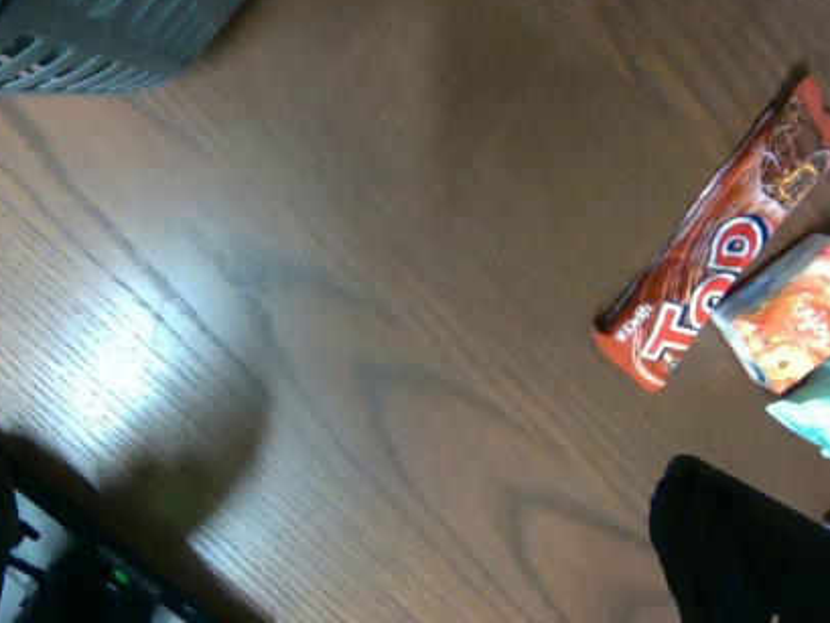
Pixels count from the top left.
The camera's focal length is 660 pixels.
<question>What's the span of the red-brown chocolate bar along its longest direction in millimetres? No need to be exact. Digits only.</question>
<answer>171</answer>
<question>Hey, how wide's the red-brown chocolate bar in millimetres? No need to be exact. Digits only.</question>
<answer>40</answer>
